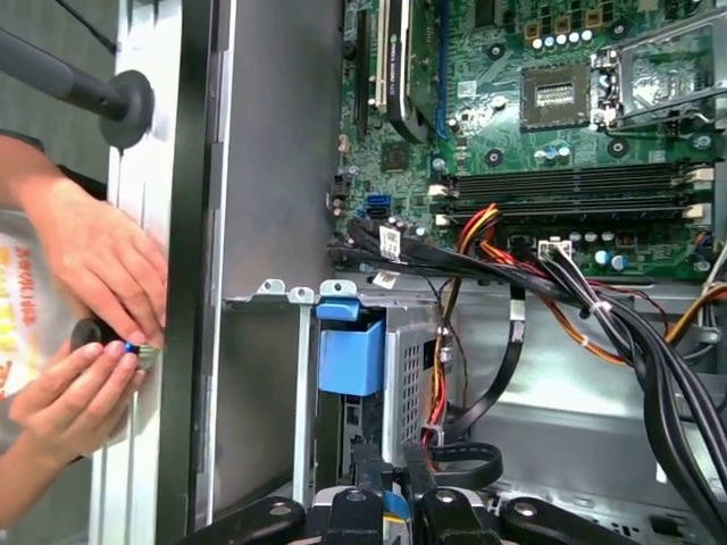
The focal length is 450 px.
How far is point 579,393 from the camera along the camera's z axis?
0.294 meters

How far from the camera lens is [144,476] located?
0.448 m

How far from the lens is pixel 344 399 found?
0.641 feet

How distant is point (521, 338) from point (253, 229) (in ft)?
0.543

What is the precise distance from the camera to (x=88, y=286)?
40.7cm

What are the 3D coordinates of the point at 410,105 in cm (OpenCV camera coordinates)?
(3.0, -10.4, 27.2)

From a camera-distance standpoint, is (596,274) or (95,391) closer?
(596,274)

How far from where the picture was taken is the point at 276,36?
10.82 inches

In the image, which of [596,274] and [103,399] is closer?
[596,274]

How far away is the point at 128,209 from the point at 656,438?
1.598 ft

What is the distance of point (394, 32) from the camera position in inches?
10.41

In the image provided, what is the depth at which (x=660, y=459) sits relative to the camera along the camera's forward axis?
0.173 m

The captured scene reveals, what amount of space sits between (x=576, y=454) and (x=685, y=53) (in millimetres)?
254

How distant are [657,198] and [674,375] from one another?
0.117 metres

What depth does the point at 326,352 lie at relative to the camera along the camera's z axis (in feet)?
0.633

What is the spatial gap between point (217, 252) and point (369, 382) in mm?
91

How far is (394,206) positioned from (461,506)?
25.2 cm

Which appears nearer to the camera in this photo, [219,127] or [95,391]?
[219,127]

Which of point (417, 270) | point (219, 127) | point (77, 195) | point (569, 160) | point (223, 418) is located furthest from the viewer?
point (77, 195)

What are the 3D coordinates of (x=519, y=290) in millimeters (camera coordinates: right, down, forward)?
(90, 7, 256)

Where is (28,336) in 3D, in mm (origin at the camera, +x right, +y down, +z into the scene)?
(-433, 78, 581)

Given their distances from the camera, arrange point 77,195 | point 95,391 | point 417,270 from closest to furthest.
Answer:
point 417,270
point 95,391
point 77,195

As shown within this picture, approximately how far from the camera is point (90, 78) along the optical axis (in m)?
0.429
